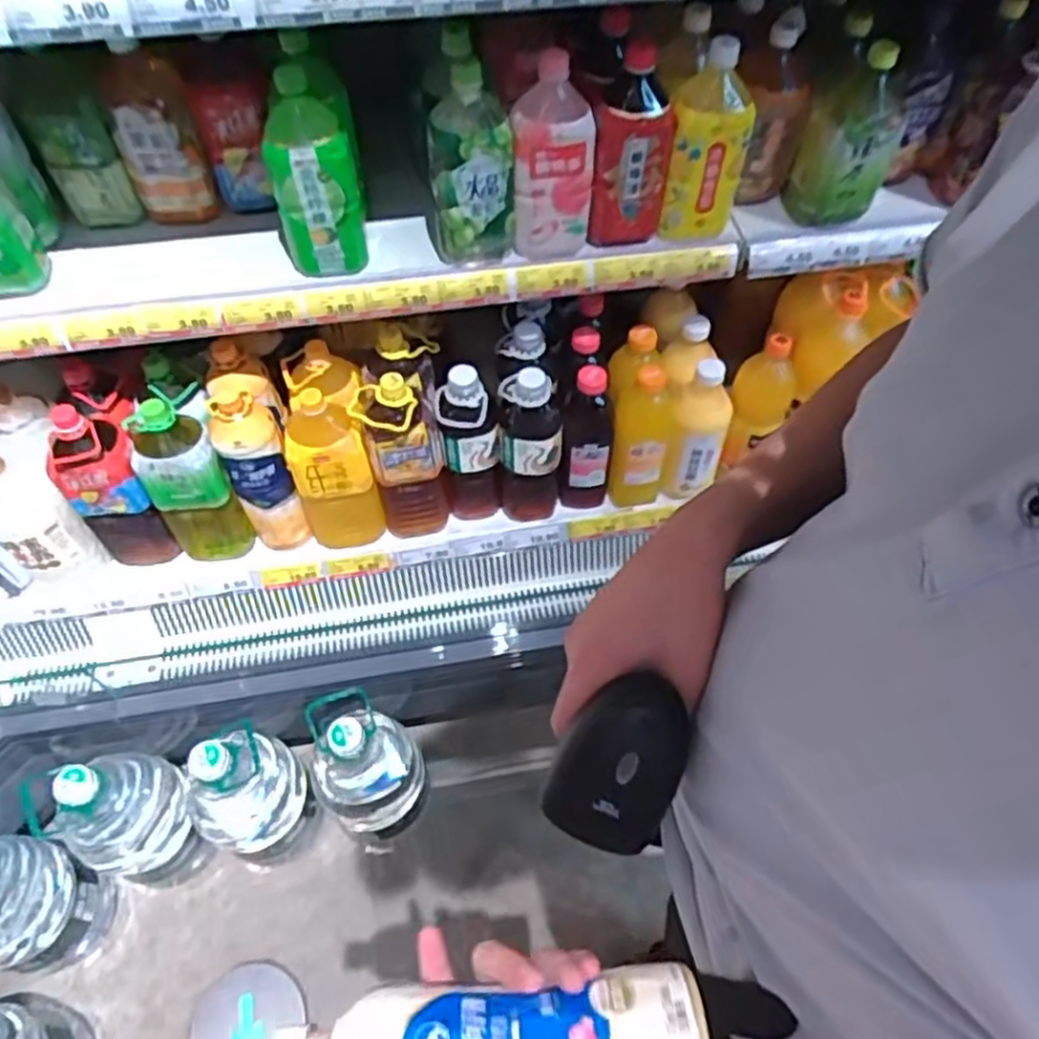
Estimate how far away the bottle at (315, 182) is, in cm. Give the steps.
Edge pixels: (285, 61), (339, 276)
Real span ≈ 25.7 cm
Span in pixels = √((339 − 285)² + (276 − 61)²) = 222 px
Focal length ≈ 740 px
Depth = focal length × real span ÷ span in pixels = 740 × 25.7 ÷ 222 = 85.7 cm
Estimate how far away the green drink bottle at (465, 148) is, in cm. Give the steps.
Edge pixels: (463, 59), (477, 260)
Real span ≈ 23.7 cm
Span in pixels = √((477 − 463)² + (260 − 59)²) = 201 px
Depth = focal length × real span ÷ span in pixels = 740 × 23.7 ÷ 201 = 87.3 cm
